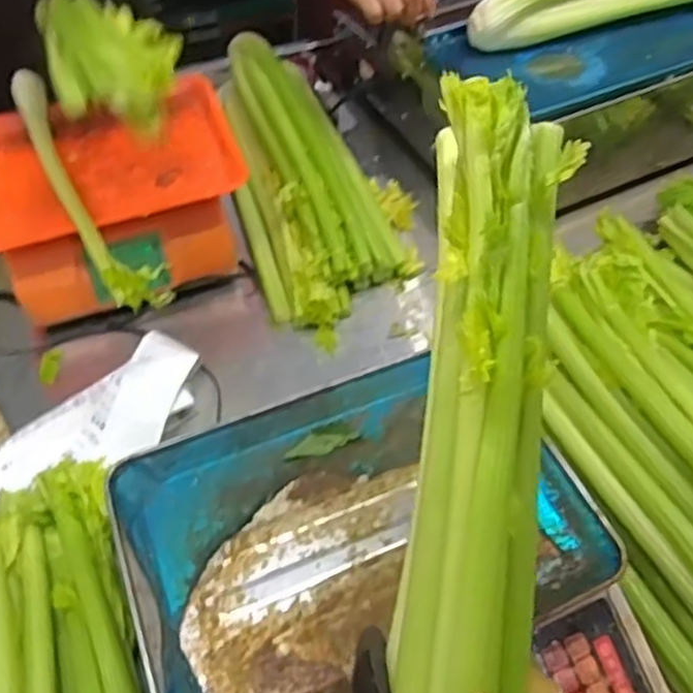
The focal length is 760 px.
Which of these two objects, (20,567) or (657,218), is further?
(657,218)

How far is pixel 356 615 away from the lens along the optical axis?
52.7 cm

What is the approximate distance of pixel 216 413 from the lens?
2.498 feet

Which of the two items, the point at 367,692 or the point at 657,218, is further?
the point at 657,218

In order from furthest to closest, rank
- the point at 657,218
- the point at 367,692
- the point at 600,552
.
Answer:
1. the point at 657,218
2. the point at 600,552
3. the point at 367,692

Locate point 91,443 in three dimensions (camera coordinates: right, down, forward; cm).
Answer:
(-24.1, 9.0, 73.3)

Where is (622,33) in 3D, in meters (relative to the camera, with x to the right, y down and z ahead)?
(0.324, -0.368, 0.867)

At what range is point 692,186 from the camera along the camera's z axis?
2.758ft

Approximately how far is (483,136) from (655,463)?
1.160 ft

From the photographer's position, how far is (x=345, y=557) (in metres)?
0.554

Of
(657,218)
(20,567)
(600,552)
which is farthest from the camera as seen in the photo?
(657,218)

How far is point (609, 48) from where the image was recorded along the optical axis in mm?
841

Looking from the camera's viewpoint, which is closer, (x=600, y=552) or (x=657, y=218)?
(x=600, y=552)

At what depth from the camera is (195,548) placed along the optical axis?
0.562 m

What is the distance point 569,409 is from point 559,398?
0.59 inches

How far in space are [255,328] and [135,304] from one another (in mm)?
161

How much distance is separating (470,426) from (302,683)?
0.823 ft

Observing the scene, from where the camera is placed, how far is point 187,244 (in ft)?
2.690

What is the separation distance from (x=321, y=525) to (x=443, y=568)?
0.233 metres

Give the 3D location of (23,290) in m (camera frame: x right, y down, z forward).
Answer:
(-0.332, -0.059, 0.791)

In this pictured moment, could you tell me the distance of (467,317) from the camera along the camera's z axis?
1.139ft

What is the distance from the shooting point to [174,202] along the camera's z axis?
31.21 inches

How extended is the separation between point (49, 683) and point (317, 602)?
0.702 ft
